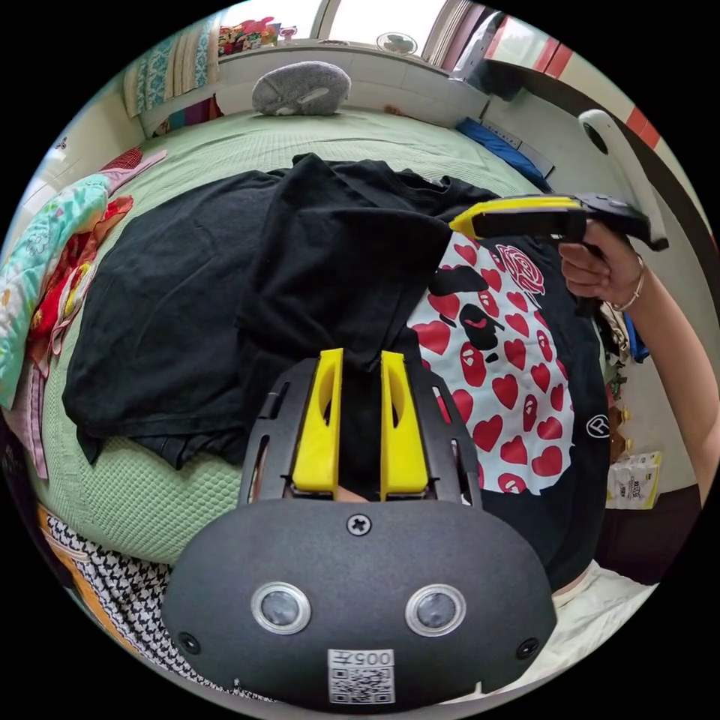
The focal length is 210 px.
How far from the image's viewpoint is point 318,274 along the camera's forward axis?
205 millimetres

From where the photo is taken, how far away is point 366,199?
27.8 cm

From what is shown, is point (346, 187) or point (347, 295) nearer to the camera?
point (347, 295)

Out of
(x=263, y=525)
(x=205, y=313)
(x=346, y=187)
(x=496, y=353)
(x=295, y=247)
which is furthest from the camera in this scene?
(x=346, y=187)

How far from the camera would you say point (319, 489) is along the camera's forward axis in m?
0.06

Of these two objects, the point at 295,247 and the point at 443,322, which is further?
the point at 443,322

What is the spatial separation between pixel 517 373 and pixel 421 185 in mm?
366

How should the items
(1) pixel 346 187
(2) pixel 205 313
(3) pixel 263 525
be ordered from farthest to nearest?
(1) pixel 346 187 → (2) pixel 205 313 → (3) pixel 263 525

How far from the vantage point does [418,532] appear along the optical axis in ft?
0.15

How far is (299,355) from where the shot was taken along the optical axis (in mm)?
184

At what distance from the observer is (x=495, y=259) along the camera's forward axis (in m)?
0.30

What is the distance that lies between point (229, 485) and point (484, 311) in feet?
1.22

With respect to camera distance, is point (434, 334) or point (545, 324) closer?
point (434, 334)

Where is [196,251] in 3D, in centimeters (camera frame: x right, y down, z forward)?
(-20.2, -13.6, 18.5)

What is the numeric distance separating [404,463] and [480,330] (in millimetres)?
241

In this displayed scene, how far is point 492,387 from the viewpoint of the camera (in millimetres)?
228

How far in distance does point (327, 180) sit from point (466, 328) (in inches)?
12.52

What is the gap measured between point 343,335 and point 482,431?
0.19 m

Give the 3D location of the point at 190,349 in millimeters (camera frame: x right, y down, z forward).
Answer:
(-170, -15, 165)

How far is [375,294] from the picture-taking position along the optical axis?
23.0cm

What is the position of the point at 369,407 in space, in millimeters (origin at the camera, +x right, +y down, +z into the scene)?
(5, 41, 200)

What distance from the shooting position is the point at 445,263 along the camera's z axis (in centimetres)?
27.1

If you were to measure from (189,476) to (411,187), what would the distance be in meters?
0.53
